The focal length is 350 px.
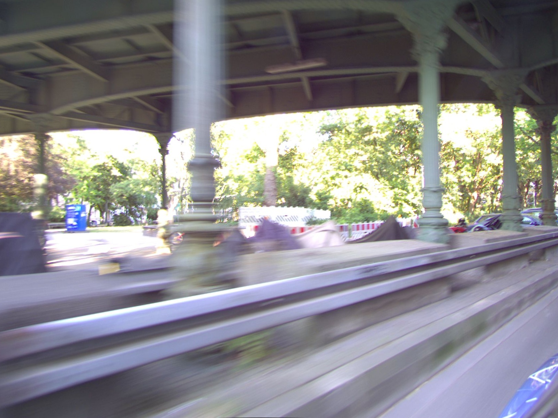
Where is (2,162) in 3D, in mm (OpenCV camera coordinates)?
(-19035, -3065, 22944)

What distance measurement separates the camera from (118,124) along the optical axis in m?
12.6

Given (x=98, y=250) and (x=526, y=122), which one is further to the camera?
(x=526, y=122)

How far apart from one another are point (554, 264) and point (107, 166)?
2225 inches

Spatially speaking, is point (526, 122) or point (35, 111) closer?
point (35, 111)

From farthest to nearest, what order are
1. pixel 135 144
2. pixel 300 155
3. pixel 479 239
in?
pixel 135 144
pixel 300 155
pixel 479 239

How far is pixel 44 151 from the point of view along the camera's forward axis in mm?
10900

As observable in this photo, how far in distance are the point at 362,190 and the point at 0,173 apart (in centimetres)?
2724

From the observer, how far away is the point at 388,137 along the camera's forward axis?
30347mm

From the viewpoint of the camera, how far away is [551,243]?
8517 millimetres

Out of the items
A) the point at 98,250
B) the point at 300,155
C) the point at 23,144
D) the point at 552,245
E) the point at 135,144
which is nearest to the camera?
the point at 98,250

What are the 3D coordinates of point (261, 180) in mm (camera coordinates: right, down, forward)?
(-1104, -1638, 20771)

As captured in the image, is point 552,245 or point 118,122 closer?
point 552,245

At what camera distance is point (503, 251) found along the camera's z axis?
5.94m

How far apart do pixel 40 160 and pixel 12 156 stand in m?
16.3

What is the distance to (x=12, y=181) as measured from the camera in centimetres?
2401

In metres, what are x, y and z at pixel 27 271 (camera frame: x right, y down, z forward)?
(-6.96, 1.68, 9.28)

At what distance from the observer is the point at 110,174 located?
49.6m

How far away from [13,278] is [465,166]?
123 feet

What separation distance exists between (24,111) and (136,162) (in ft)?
108

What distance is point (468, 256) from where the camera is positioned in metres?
5.04

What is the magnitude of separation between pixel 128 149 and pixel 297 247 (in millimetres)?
44439

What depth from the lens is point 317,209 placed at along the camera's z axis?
62.9 feet
